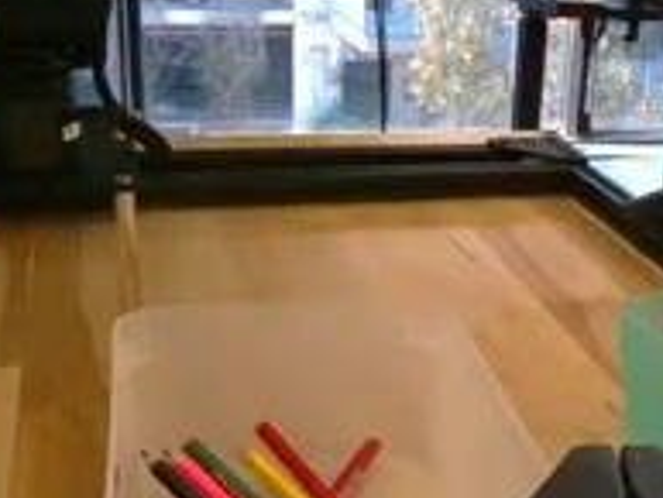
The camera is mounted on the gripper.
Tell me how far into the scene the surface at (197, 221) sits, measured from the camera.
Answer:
74.2 cm
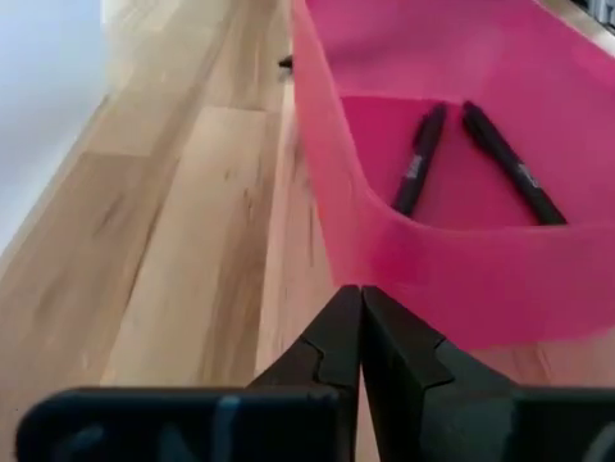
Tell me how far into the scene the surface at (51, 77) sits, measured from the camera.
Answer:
16.7 cm
